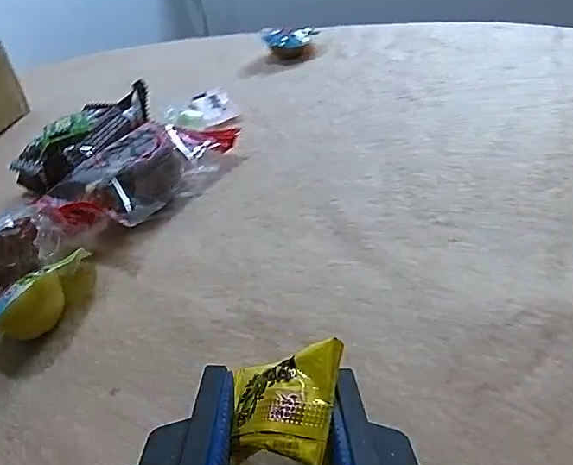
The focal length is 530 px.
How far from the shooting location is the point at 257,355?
0.153 metres

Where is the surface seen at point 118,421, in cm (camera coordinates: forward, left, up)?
(14.3, 4.9, -5.5)

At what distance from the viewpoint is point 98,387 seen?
6.09 inches

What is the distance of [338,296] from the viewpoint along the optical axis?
0.545 feet

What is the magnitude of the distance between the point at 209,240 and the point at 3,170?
0.196 meters

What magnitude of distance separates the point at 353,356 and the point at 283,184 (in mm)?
99

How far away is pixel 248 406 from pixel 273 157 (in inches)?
6.05

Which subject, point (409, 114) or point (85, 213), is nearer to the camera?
point (85, 213)

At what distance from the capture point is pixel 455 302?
0.153 metres

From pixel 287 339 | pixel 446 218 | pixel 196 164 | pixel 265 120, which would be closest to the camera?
pixel 287 339

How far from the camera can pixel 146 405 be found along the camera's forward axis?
0.146 metres

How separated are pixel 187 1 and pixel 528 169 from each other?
802 mm

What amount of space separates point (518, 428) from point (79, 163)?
0.203m

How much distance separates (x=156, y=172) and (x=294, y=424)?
14.6cm

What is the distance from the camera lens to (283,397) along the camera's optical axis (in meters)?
0.108

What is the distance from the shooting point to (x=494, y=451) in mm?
113

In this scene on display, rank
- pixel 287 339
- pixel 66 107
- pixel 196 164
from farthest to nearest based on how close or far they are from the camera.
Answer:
pixel 66 107 > pixel 196 164 > pixel 287 339

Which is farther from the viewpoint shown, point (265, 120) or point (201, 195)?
point (265, 120)

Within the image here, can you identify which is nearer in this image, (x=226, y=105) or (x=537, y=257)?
(x=537, y=257)

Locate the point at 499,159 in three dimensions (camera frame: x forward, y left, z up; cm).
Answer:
(20.8, -8.8, 3.1)

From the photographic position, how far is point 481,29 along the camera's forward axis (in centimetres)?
32.4

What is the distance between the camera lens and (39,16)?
0.601 metres

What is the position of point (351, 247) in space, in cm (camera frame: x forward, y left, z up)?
(18.4, -2.2, -0.5)
